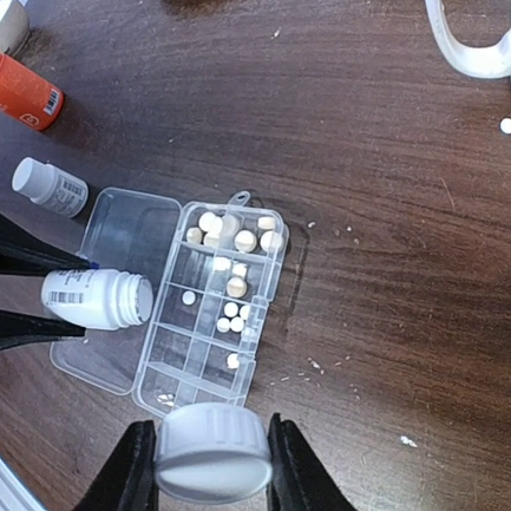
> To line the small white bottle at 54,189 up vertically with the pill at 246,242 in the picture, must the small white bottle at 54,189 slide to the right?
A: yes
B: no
A
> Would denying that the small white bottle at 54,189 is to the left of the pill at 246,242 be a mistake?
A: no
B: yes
B
